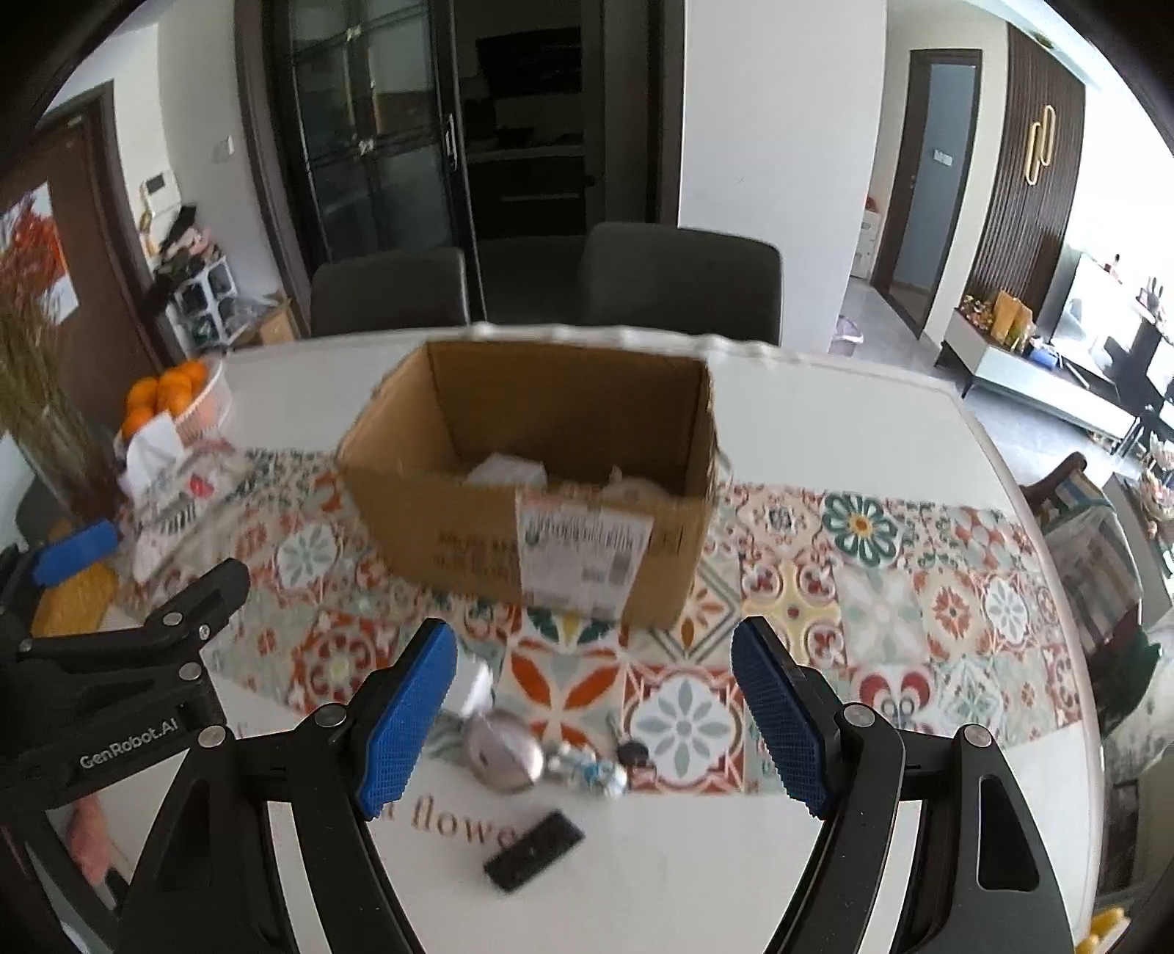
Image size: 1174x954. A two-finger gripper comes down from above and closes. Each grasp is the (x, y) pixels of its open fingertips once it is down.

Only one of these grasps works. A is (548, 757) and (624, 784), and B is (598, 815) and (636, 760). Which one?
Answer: B

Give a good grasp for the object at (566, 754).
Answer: [[567, 801], [609, 743]]

